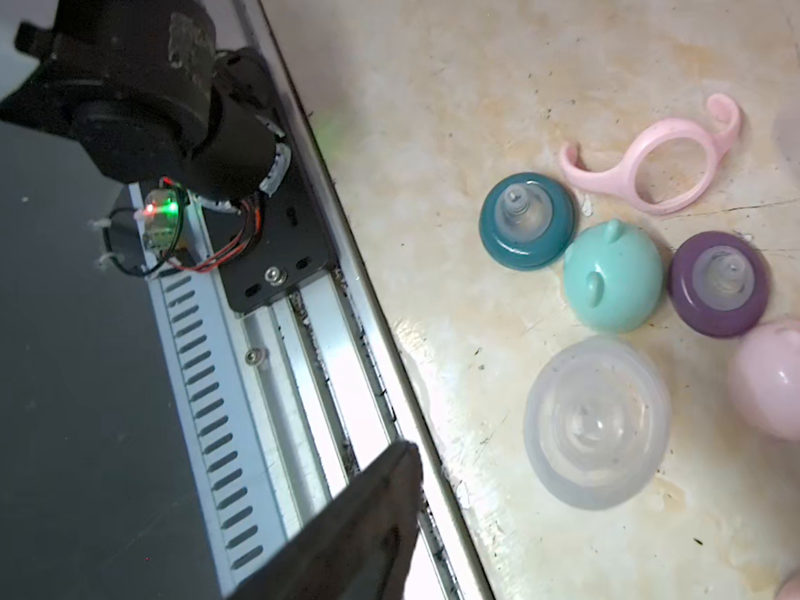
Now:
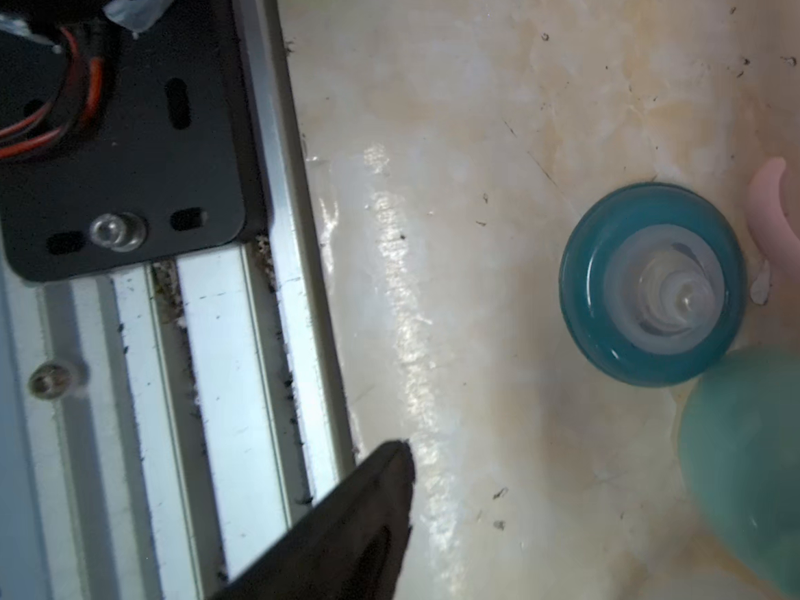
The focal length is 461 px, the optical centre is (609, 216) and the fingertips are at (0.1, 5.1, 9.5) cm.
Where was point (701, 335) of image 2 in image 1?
[545, 226]
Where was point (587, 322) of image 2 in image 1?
[498, 248]
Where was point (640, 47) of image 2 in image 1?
[496, 123]
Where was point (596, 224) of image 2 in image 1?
[487, 200]
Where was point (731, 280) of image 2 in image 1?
[558, 200]
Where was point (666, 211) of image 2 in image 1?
[516, 181]
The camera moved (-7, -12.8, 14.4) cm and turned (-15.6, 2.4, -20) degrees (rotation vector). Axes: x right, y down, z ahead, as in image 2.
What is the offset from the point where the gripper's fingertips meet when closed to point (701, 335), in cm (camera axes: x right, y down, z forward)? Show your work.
Same point in image 1: (545, 226)
Lens distortion: small
Without the rotation = (545, 226) rotated by (15.6, -2.4, 20) degrees = (546, 73)
Parallax in y = 73 - 335 = -262 px
Pixels from centre = 73 - 216 = -143 px
Depth = (focal length · move down - pixels from centre · move ahead) / parallax = (461 · (-12.8) - (-143) · 14.4) / (-262) = (-5900.8 - (-2059.2)) / (-262) = -3841.6 / (-262) = 14.7 cm
Right of the camera ≈ 2.9 cm
Down from the camera ≈ 3.5 cm
From the fingertips = (right, down, depth) - fingertips = (2.9, 3.5, 14.7) - (0.1, 5.1, 9.5) = (2.8, -1.6, 5.2) cm
Between the fingers? no
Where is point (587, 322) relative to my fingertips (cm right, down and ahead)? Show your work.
Same point in image 1: (498, 248)
Lens distortion: small
Without the rotation = (498, 248) rotated by (15.6, -2.4, 20) degrees = (492, 78)
Parallax in y = 78 - 322 = -244 px
Pixels from centre = 78 - 216 = -138 px
Depth = (focal length · move down - pixels from centre · move ahead) / parallax = (461 · (-12.8) - (-138) · 14.4) / (-244) = (-5900.8 - (-1987.2)) / (-244) = -3913.6 / (-244) = 16.0 cm
Right of the camera ≈ -0.8 cm
Down from the camera ≈ 3.4 cm
From the fingertips = (right, down, depth) - fingertips = (-0.8, 3.4, 16.0) - (0.1, 5.1, 9.5) = (-0.9, -1.7, 6.5) cm
Between the fingers? no
